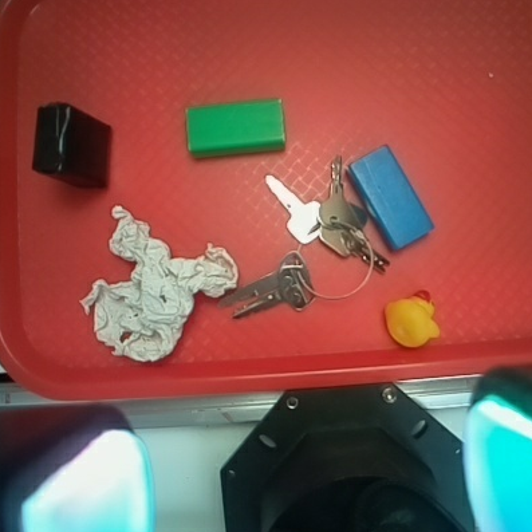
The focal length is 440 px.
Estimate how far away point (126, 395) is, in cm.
27.4
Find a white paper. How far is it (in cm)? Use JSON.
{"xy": [153, 292], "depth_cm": 27.6}
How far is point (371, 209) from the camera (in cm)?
28.9
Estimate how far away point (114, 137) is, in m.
0.299
